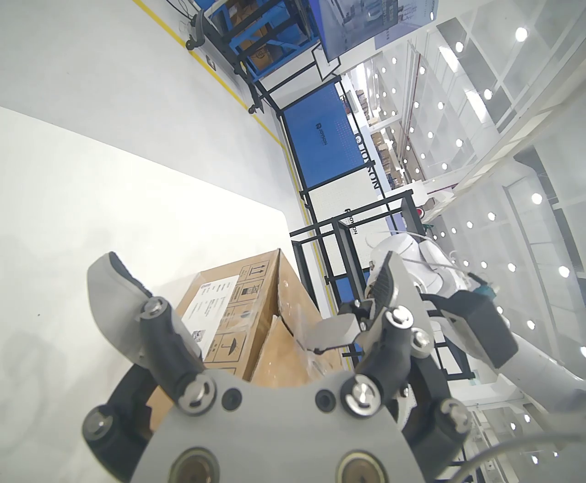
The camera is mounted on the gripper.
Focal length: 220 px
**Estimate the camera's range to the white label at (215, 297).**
0.30m.

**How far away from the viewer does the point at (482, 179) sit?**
3.90m.

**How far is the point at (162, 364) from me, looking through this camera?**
0.07m.

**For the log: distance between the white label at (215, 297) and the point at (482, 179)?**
5.45m.

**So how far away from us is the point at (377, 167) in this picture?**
2.98m.

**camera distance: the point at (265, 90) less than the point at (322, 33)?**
No.

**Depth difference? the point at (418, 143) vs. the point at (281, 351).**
4.19m.

